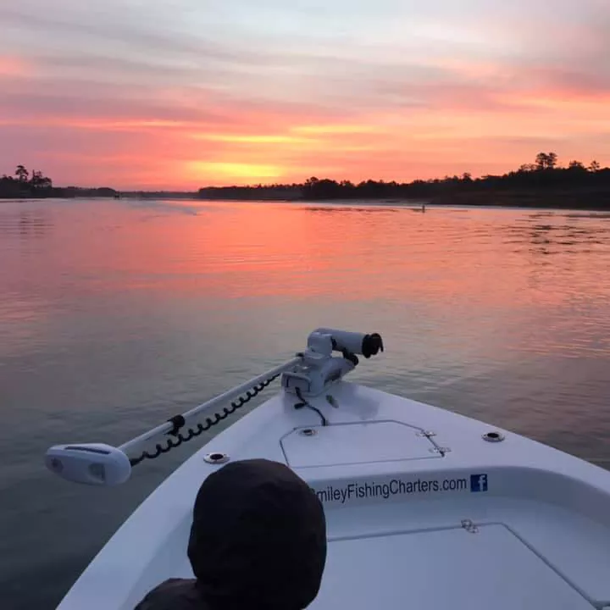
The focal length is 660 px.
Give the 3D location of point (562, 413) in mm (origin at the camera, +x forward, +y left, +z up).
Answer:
(7109, -2761, -1156)

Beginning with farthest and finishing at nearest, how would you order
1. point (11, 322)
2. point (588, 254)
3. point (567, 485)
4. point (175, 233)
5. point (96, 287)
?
point (175, 233), point (588, 254), point (96, 287), point (11, 322), point (567, 485)

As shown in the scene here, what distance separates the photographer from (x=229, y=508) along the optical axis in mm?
1149

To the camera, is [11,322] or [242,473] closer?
[242,473]

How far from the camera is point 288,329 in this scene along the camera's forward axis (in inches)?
415

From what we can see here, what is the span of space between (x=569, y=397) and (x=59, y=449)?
256 inches

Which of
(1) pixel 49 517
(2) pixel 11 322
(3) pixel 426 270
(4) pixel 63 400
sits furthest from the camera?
(3) pixel 426 270

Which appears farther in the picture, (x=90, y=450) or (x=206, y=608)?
(x=90, y=450)

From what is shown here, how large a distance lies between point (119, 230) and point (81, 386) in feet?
107

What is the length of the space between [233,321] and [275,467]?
33.0 ft

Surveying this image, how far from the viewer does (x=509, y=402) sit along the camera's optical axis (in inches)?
291

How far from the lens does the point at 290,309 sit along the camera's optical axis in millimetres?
12258

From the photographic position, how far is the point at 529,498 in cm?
348

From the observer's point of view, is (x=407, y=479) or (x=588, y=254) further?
(x=588, y=254)

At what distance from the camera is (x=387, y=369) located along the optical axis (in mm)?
8336

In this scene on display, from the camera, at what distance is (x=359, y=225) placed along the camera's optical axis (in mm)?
46594

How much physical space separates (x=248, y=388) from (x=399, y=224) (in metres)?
47.7

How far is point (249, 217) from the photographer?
6756 cm

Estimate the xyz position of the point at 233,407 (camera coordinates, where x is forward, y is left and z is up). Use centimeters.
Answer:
(402, 43, -62)

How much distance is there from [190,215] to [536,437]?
64915 mm

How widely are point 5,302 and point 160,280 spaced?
4.17m

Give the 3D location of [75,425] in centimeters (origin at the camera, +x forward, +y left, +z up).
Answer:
(642, 221, -117)

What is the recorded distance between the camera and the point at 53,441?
6.09m
